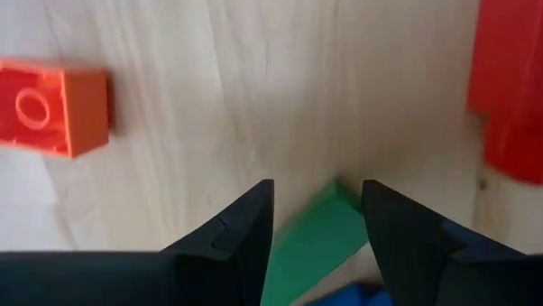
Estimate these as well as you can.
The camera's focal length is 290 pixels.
Going sideways from the right border of the picture to the red block at (x=529, y=88), would the path cross the green block at (x=315, y=243)'s horizontal position?
Answer: No.
Does a push to the left in the image carry the orange block at (x=54, y=107) away from or toward the green block at (x=315, y=243)?
Answer: Away from.
Which way should the gripper move sideways to bump into the red block at (x=529, y=88), left or right, from the camera's view?
Answer: Right.
In a Cartesian frame with y pointing up over the image, would subtracting the y of the red block at (x=529, y=88) from the y of the green block at (x=315, y=243) give a negative or positive number?
Answer: Negative.
If a fog effect that thickens with distance were added to this image, which of the red block at (x=529, y=88) or the green block at (x=315, y=243) would look more washed out?
Answer: The green block.
